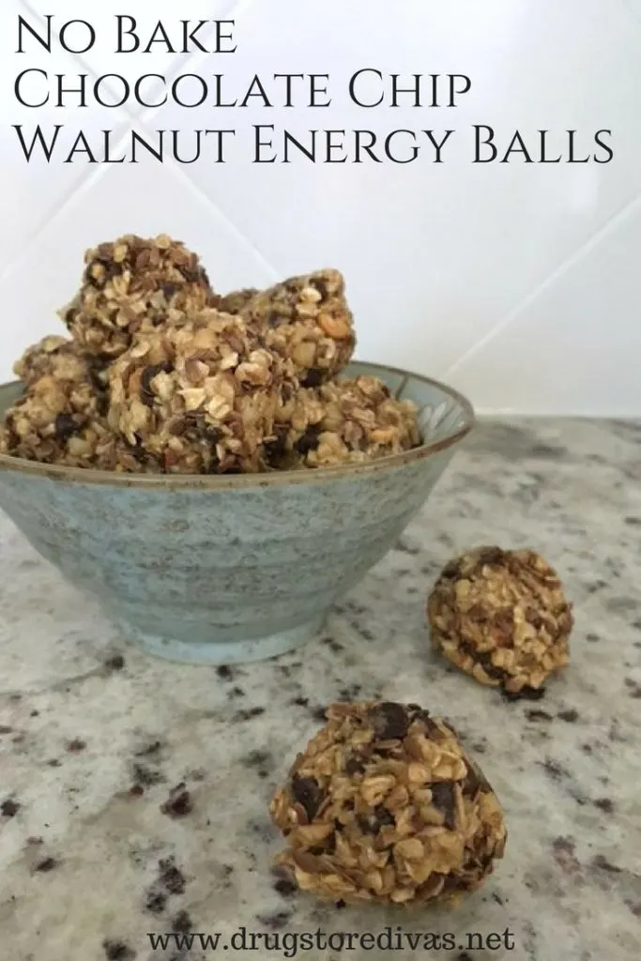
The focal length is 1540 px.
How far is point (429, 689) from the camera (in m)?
0.364
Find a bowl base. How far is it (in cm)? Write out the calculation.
Location: (226, 647)
Edge pixels: (128, 635), (322, 630)
Span in the image = √((322 - 128)² + (635 - 630)²) = 194 px
Real span ≈ 4.7 cm
Distance from the camera = focal length · real span / span in the image = 1540 · 4.7 / 194 = 37.3 cm
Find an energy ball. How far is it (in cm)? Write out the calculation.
Location: (388, 809)
Edge pixels: (280, 788), (505, 838)
Span in the image = √((505 - 280)² + (838 - 788)²) = 230 px
Real span ≈ 4.3 cm
Distance from the camera = focal length · real span / span in the image = 1540 · 4.3 / 230 = 28.8 cm
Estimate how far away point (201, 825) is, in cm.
31.3
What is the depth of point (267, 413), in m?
0.325
